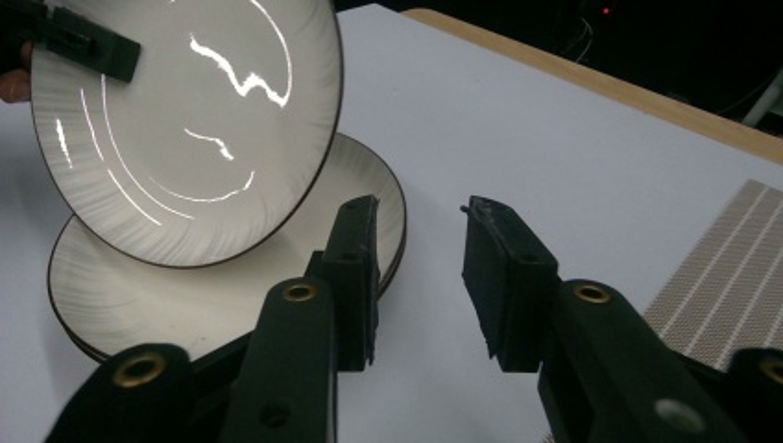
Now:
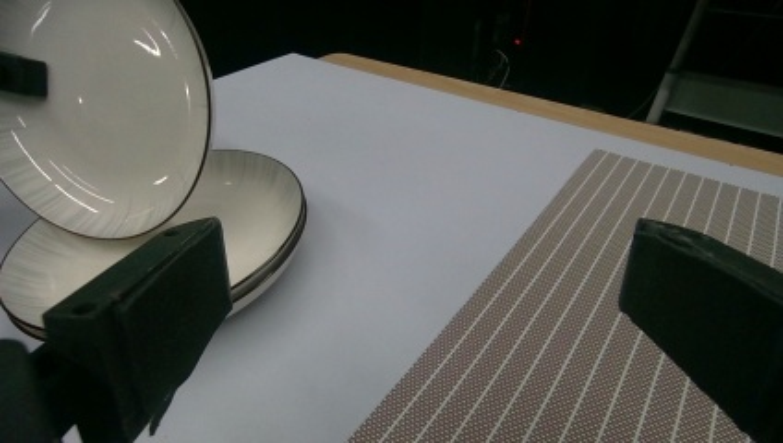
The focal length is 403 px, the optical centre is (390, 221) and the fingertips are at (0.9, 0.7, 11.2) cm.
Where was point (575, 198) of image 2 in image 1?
[729, 245]
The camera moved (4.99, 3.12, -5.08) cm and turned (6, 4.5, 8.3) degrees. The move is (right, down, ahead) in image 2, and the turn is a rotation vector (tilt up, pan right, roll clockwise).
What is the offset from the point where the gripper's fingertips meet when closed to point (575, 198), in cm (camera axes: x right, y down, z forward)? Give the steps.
Same point in image 1: (729, 245)
Lens distortion: small
Without the rotation = (729, 245) rotated by (-6, -4.5, -8.3) degrees = (683, 240)
Disparity in x = 683 - 575 = 108 px
Pixels from centre = 683 - 390 = 293 px
Depth = (focal length × move right - pixels from centre × move ahead) / disparity = (403 × 4.99 - 293 × (-5.08)) / 108 = (2010.97 - (-1488.44)) / 108 = 3499.41 / 108 = 32.4 cm
Right of the camera = (x - centre x) × depth / focal length = (575 - 390) × 32.4 / 403 = 14.9 cm
Down from the camera = (y - centre y) × depth / focal length = (198 - 221) × 32.4 / 403 = -1.8 cm
From the fingertips = (right, down, depth) - fingertips = (14.9, -1.8, 32.4) - (0.9, 0.7, 11.2) = (14.0, -2.5, 21.2) cm
Would the fingertips close on that exact spot? no
